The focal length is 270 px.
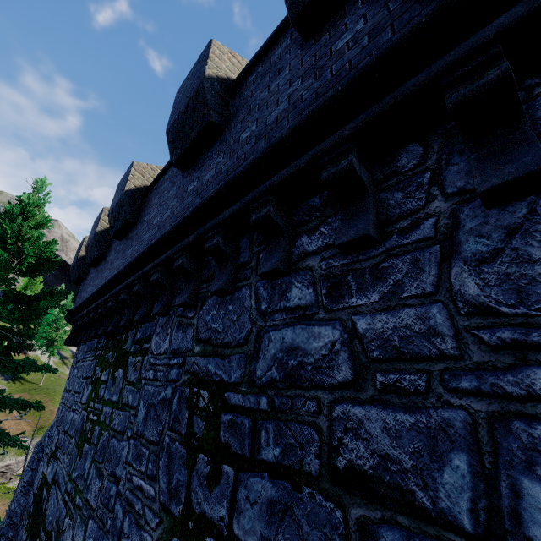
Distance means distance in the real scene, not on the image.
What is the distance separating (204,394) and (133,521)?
220cm

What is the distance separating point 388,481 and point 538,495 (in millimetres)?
718

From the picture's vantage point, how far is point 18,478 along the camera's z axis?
2845 cm

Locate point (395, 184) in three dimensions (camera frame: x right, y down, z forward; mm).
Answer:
(1049, -722, 2275)

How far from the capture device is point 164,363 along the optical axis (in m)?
4.48

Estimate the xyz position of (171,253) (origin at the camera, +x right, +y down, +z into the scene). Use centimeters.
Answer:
(-168, -29, 459)

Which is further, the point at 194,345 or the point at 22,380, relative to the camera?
the point at 22,380

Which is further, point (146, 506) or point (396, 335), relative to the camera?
point (146, 506)

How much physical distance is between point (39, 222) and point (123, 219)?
7.36m

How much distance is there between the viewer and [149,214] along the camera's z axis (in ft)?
20.7

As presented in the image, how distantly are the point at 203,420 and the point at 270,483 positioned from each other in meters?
1.25

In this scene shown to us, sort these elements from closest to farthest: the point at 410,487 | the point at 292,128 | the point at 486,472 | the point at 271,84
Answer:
the point at 486,472 → the point at 410,487 → the point at 292,128 → the point at 271,84

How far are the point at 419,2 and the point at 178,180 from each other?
4422 mm

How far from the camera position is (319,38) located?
9.68 ft

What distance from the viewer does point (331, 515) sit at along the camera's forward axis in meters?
1.85

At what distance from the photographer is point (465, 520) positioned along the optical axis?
4.52 feet

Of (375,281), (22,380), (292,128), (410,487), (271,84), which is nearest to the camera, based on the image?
(410,487)

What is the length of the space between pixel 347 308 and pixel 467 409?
0.99 m

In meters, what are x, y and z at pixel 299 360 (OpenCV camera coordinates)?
(0.26, 0.82, 2.45)

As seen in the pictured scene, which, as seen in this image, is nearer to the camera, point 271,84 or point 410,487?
point 410,487

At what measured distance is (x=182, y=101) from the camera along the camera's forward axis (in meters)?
4.79

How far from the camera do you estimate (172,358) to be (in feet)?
14.1

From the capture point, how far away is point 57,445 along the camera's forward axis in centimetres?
809
